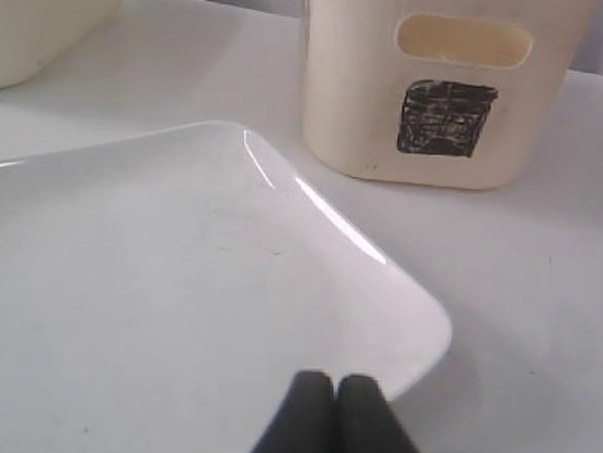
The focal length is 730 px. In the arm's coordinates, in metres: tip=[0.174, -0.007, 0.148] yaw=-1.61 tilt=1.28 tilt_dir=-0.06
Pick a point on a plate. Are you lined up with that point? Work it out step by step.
Plate: at (87, 331)
Going straight down, the gripper lands: below the image
Offset right in the image ≈ -0.102 m
Offset up in the image ≈ 0.173 m
Image right, in the arm's axes = (cos(yaw), sin(yaw)) = (cos(-1.61), sin(-1.61)) = (-0.039, -0.999)
Image up, in the arm's axes = (-sin(yaw), cos(yaw)) = (0.999, -0.039)
Move = offset right · image right + offset up · image up = -0.102 · (-0.039, -0.999) + 0.173 · (0.999, -0.039) = (0.177, 0.095) m
New position = tip + move = (0.174, -0.007) + (0.177, 0.095) = (0.351, 0.088) m
Length of the move = √(0.177² + 0.095²) = 0.201 m
Lined up (within 0.02 m)? 0.201 ≥ 0.02, so no
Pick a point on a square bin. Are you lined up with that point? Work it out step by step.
Square bin: at (362, 96)
Going straight down, the gripper lands: below the image
Offset right in the image ≈ 0.028 m
Offset up in the image ≈ 0.325 m
Image right, in the arm's axes = (cos(yaw), sin(yaw)) = (cos(-1.61), sin(-1.61)) = (-0.039, -0.999)
Image up, in the arm's axes = (-sin(yaw), cos(yaw)) = (0.999, -0.039)
Move = offset right · image right + offset up · image up = 0.028 · (-0.039, -0.999) + 0.325 · (0.999, -0.039) = (0.324, -0.041) m
New position = tip + move = (0.174, -0.007) + (0.324, -0.041) = (0.498, -0.048) m
Length of the move = √(0.324² + (-0.041)²) = 0.327 m
Lined up (within 0.02 m)? 0.327 ≥ 0.02, so no
